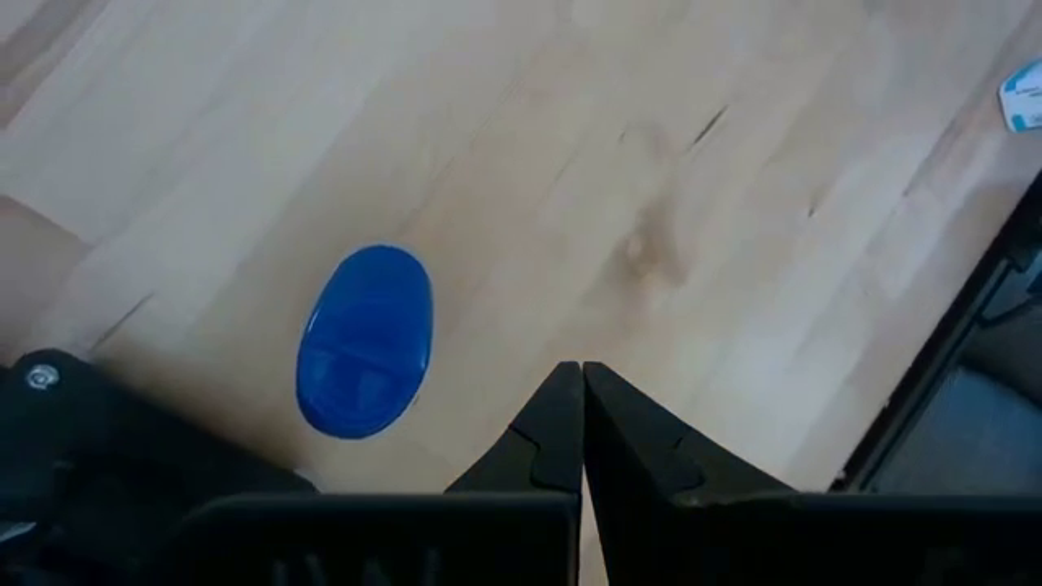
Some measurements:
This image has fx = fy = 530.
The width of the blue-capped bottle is 45 millimeters.
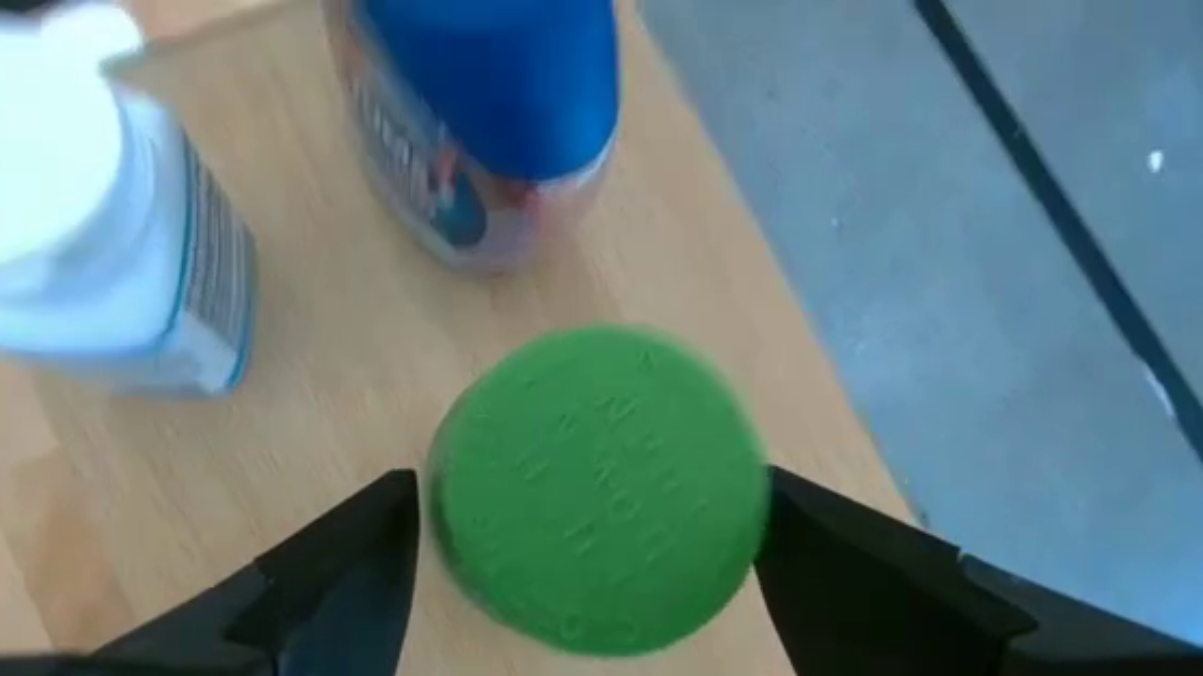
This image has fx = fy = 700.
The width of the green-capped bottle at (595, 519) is 42 millimeters.
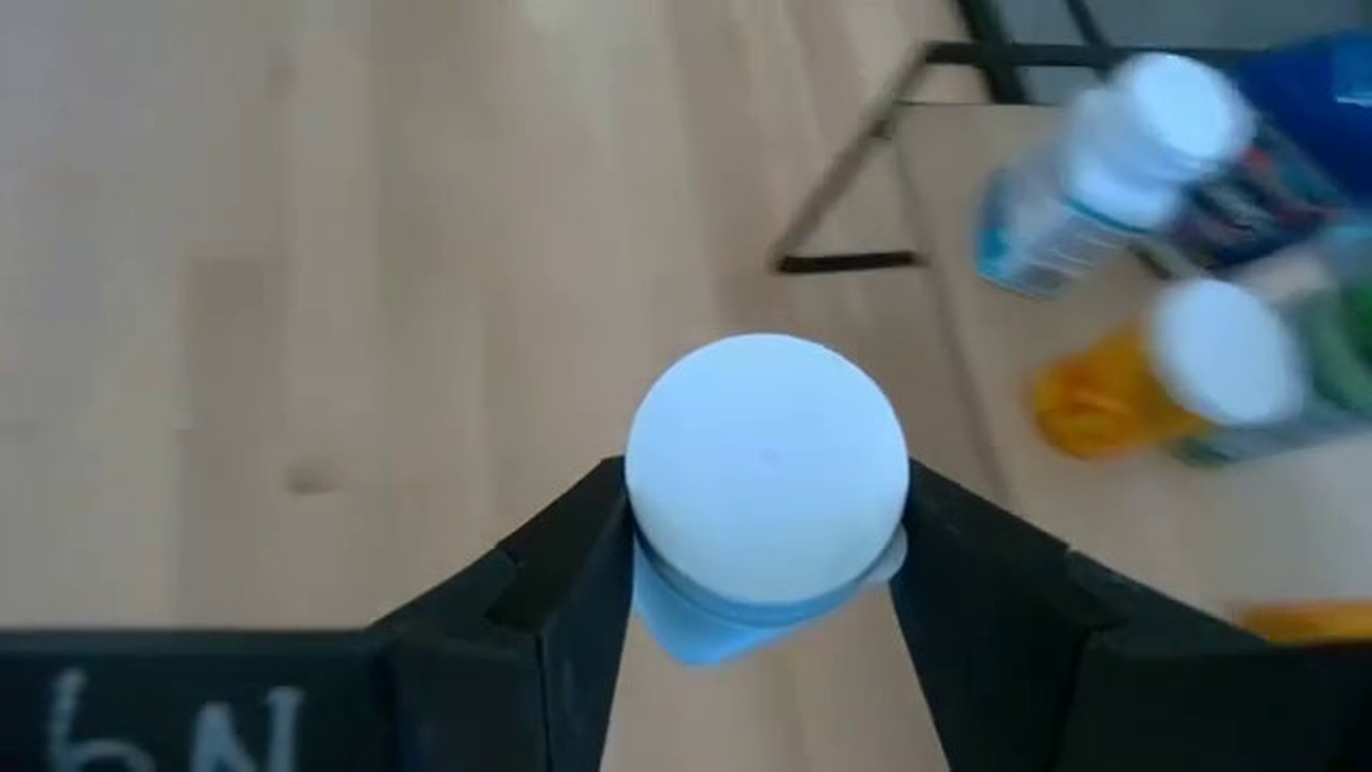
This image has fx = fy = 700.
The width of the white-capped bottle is 37 millimeters.
